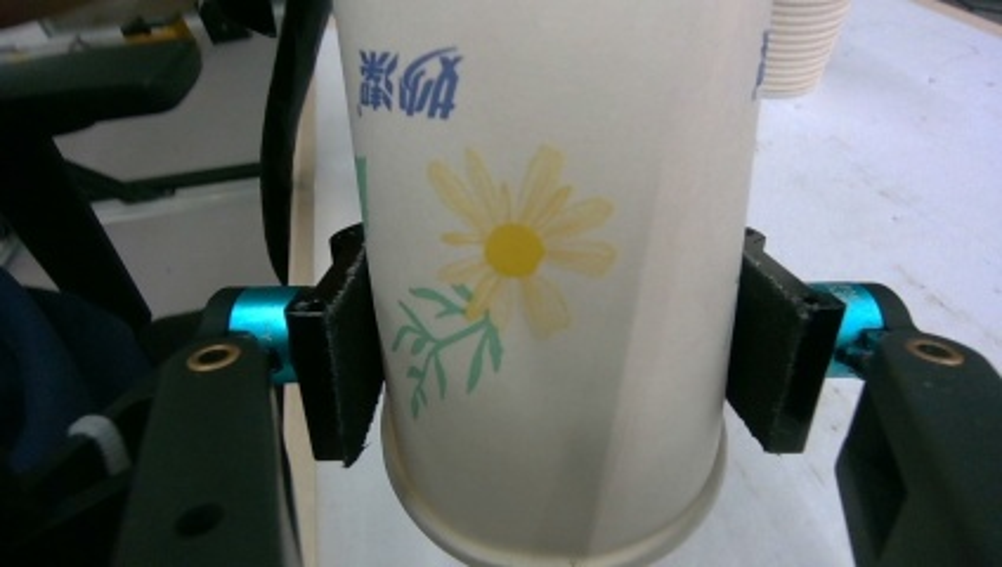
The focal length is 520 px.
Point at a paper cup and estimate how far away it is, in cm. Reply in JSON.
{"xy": [554, 114], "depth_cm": 6.0}
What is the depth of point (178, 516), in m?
0.049
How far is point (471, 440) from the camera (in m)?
0.079
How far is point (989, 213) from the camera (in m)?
0.252
